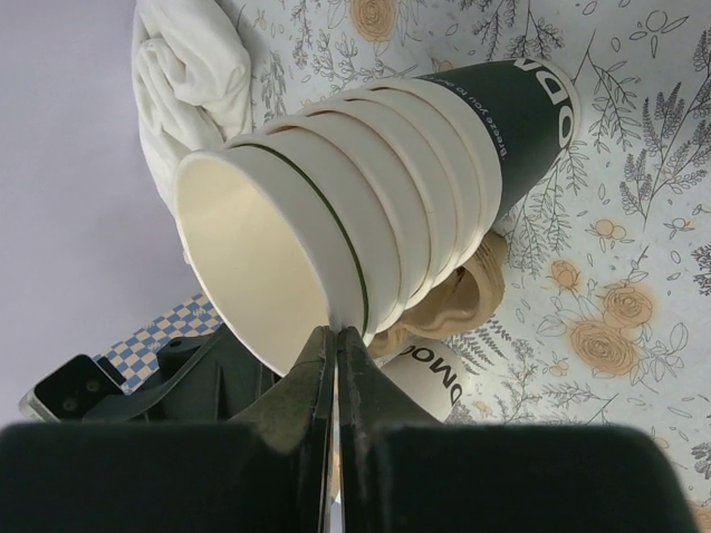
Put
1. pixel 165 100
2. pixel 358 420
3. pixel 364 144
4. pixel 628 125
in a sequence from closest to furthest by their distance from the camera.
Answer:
pixel 358 420
pixel 364 144
pixel 628 125
pixel 165 100

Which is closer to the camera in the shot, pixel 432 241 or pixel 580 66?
pixel 432 241

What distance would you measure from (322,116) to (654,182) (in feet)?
0.604

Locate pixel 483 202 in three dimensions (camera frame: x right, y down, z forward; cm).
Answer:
(4.8, -2.4, 18.5)

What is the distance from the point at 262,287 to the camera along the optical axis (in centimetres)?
19.1

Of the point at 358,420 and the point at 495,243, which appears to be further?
the point at 495,243

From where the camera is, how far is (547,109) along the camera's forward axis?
224mm

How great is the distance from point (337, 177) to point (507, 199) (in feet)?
0.305

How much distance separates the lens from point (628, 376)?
12.45 inches

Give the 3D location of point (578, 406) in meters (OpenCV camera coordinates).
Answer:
(0.165, 0.104, 0.360)

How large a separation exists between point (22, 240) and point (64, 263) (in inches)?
2.55

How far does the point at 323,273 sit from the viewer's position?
13.1 cm

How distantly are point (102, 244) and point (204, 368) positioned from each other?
0.445m

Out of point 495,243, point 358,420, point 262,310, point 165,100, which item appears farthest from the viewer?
point 165,100

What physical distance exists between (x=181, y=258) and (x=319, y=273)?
636 millimetres

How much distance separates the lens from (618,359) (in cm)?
31.5

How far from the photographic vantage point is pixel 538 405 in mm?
391

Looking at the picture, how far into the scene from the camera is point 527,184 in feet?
0.711

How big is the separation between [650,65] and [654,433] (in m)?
0.236

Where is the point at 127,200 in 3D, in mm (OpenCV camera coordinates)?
(-279, -81, 580)

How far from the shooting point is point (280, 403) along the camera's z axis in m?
0.086

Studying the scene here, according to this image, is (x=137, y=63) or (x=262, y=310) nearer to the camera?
(x=262, y=310)

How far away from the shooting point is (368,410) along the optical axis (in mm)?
82
